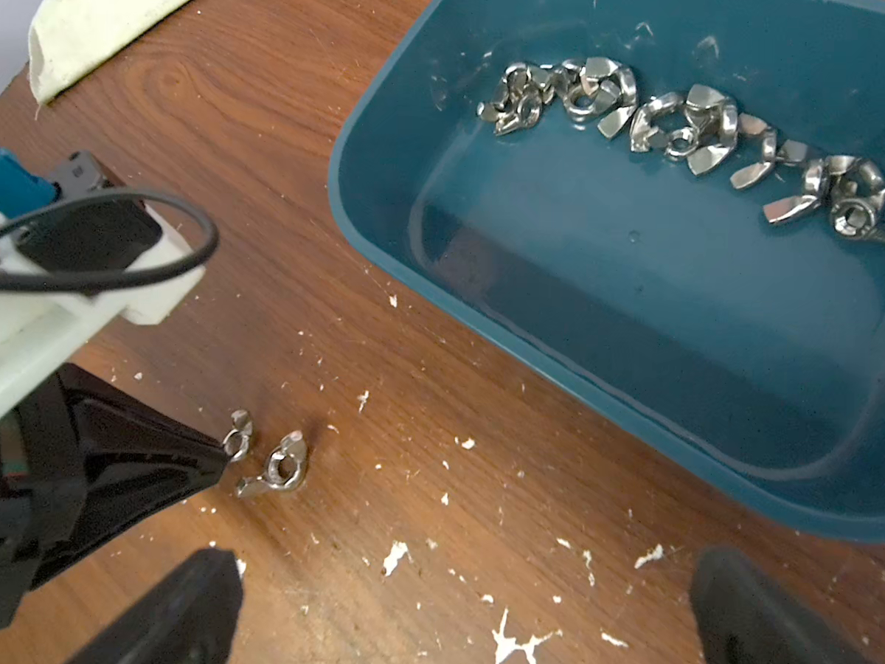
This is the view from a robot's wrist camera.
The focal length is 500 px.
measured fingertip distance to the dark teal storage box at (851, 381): 18.5 cm
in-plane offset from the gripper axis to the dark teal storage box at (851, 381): 15.6 cm right, 2.5 cm down
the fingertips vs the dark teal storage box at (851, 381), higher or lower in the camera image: lower
